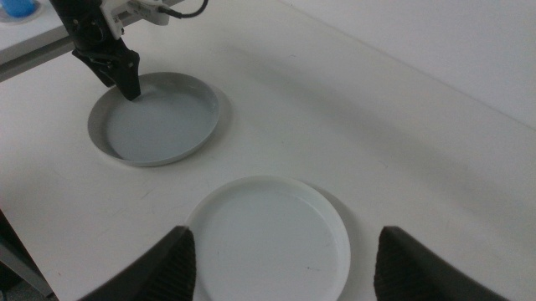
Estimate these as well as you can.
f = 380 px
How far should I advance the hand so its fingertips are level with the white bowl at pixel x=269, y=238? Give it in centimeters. 27
